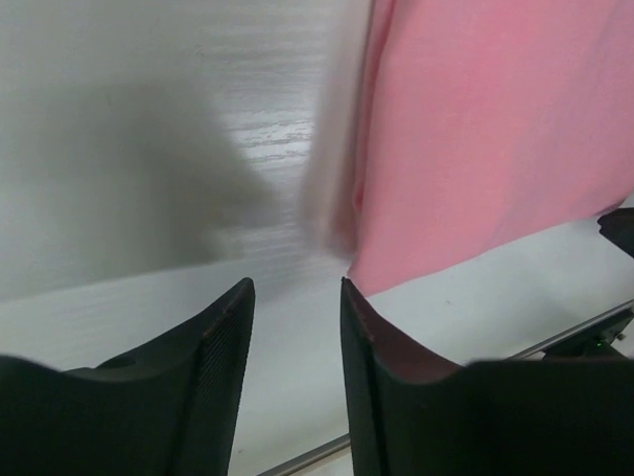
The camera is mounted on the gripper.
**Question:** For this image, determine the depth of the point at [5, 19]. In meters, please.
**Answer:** 0.087 meters

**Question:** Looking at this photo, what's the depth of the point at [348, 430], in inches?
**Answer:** 12.4 inches

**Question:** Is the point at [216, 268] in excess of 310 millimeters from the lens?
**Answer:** no

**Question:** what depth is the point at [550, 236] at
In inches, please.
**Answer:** 11.3 inches

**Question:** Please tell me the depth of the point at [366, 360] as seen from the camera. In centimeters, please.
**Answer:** 8.0 centimeters

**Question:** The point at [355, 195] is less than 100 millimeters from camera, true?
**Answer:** no

